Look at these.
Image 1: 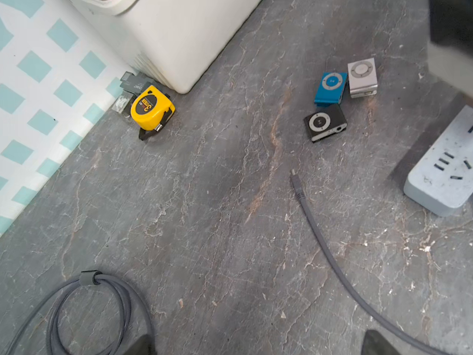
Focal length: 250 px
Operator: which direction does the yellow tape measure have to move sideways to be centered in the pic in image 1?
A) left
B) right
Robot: B)
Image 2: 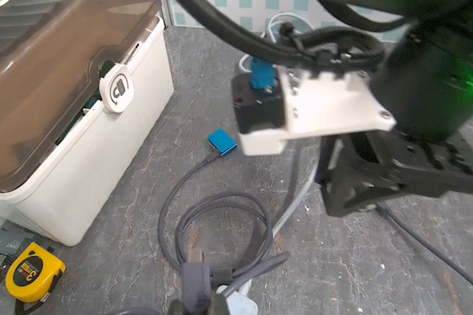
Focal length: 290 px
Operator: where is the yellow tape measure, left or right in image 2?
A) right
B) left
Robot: B)
